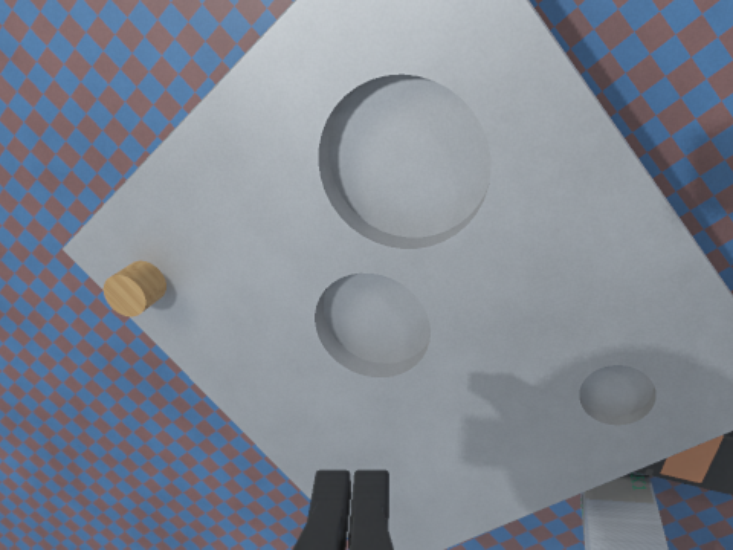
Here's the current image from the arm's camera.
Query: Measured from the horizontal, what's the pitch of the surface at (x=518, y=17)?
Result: 0°
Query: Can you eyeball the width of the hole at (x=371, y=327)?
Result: 1.6 inches
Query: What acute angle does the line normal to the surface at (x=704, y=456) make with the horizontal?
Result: 90°
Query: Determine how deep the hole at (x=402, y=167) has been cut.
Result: 0.4 inches
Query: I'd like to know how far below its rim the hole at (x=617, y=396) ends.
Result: 0.2 inches
